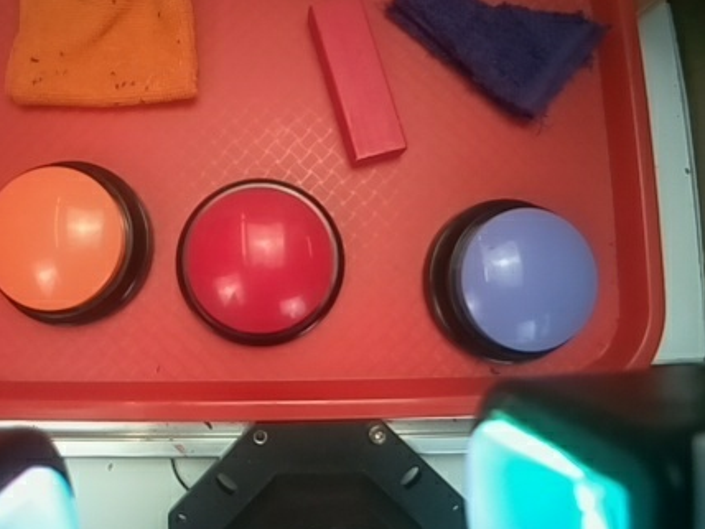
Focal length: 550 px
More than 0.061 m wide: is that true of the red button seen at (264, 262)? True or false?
true
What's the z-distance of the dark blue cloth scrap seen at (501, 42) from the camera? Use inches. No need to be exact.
The dark blue cloth scrap seen at (501, 42) sits about 11 in away.
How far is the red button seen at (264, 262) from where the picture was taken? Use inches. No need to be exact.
Estimated at 10 in.
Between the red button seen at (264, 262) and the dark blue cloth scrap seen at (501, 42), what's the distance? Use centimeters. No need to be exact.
The distance is about 18 cm.
